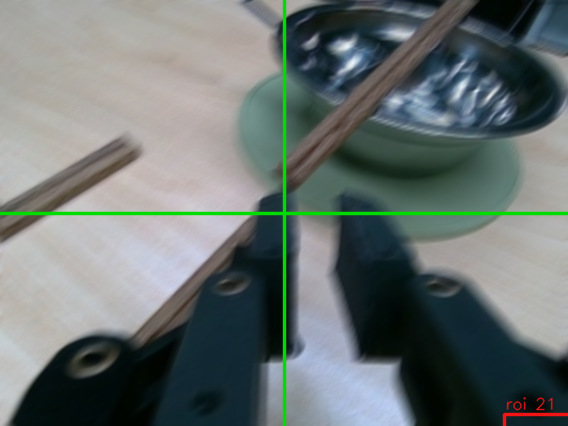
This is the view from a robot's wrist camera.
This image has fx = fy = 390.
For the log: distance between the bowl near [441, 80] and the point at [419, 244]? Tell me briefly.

Straight line: 0.109 meters.

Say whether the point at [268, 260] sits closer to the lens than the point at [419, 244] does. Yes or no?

Yes

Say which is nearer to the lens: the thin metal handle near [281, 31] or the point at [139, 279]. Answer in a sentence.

The point at [139, 279] is nearer.

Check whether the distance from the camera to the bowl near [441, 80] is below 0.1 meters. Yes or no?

No

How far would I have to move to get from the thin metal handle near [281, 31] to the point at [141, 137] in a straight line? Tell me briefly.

Around 0.091 meters.

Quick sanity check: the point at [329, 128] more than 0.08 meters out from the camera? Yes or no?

Yes

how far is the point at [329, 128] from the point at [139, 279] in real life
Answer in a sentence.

They're about 0.090 meters apart.

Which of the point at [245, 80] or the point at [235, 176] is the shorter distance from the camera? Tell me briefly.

Should be the point at [235, 176].

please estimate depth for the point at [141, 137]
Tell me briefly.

0.205 meters or so.

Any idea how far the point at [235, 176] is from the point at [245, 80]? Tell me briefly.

Straight line: 0.095 meters.

